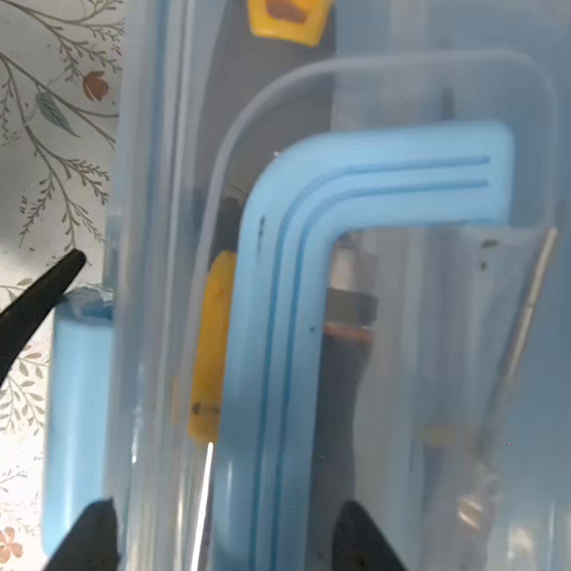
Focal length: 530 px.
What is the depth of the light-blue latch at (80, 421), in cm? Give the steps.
Actual size ≈ 1.4 cm
Edges: (46, 419), (107, 423)
Size in pixels = √((107 − 46)² + (423 − 419)²) = 61 px
Depth = focal length × actual size / size in pixels = 530 × 1.4 / 61 = 12.2 cm
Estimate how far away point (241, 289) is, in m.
0.102
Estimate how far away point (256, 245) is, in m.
0.102
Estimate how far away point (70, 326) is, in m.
0.113
